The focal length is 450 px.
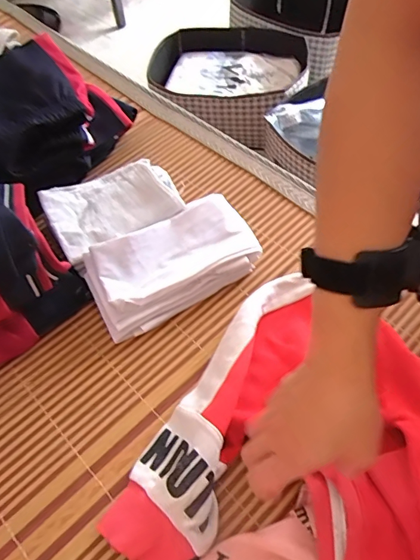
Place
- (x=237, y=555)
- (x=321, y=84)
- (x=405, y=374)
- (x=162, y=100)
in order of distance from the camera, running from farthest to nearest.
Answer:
(x=321, y=84) > (x=162, y=100) > (x=405, y=374) > (x=237, y=555)

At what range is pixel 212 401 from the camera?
39.3cm

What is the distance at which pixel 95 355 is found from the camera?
18.12 inches

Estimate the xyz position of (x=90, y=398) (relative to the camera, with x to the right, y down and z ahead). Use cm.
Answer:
(-11.5, 11.5, 43.5)

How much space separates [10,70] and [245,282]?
1.282 feet

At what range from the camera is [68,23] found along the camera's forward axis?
6.235ft

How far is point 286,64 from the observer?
1.317 m

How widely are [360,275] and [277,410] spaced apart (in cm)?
12.7

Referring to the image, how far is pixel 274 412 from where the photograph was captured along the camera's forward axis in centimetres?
33.6

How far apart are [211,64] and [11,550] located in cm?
134.6

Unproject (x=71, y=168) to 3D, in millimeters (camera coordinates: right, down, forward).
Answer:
(-168, -135, 546)

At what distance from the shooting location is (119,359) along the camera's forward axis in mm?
455

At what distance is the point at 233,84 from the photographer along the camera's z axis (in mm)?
1327

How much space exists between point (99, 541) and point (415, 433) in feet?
0.881

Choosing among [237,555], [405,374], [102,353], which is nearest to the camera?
[237,555]

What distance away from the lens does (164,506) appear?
0.348 m

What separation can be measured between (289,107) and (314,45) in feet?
1.085

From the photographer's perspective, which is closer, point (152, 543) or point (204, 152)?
point (152, 543)

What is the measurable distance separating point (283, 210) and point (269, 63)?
38.18 inches

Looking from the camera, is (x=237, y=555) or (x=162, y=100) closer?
(x=237, y=555)

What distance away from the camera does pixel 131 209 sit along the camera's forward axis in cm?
50.9

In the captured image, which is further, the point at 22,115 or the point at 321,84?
the point at 321,84

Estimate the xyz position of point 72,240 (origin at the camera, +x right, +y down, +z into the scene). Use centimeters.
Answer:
(-15.4, -4.5, 50.5)
